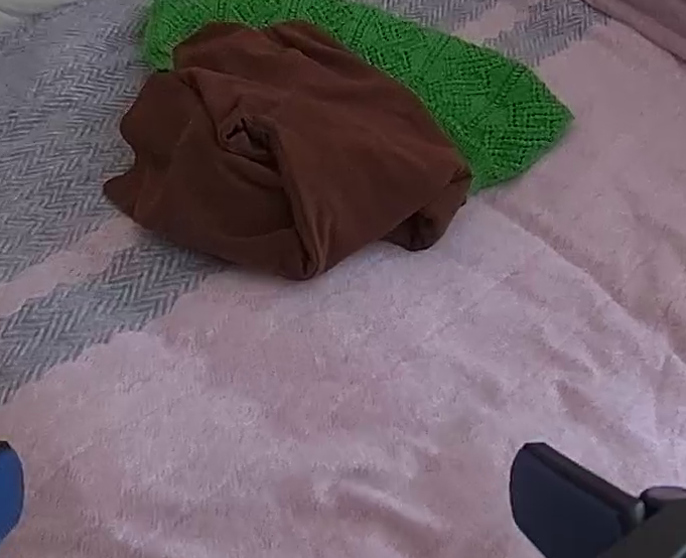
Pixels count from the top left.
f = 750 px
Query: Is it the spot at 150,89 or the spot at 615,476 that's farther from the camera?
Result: spot at 150,89
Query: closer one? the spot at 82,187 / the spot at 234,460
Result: spot at 234,460
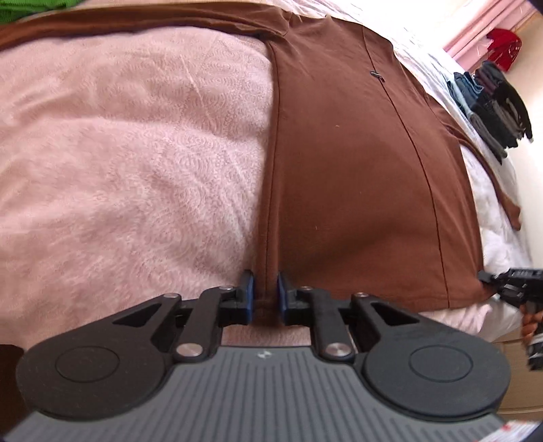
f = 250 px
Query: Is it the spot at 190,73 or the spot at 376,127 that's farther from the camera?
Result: spot at 376,127
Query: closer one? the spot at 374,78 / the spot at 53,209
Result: spot at 53,209
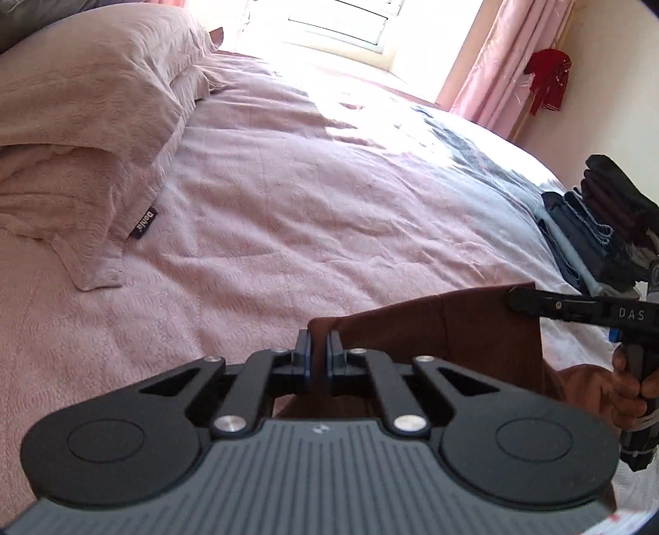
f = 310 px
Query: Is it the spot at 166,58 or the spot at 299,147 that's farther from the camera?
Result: spot at 299,147
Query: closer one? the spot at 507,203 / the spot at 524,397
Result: spot at 524,397
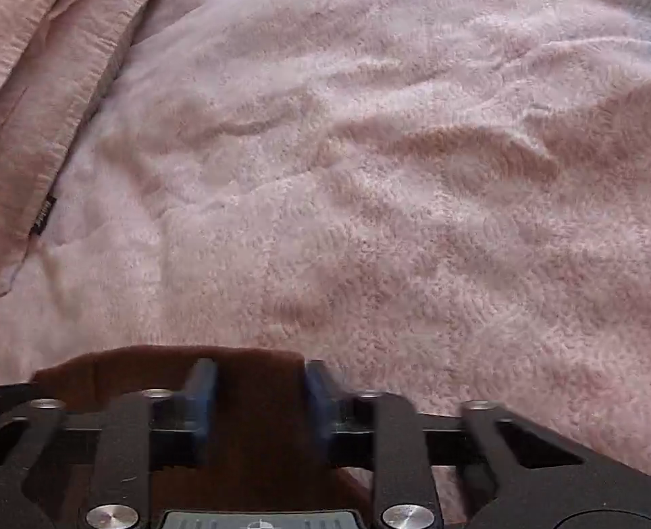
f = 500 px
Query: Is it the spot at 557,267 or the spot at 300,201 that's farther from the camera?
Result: spot at 300,201
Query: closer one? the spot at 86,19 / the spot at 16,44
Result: spot at 16,44
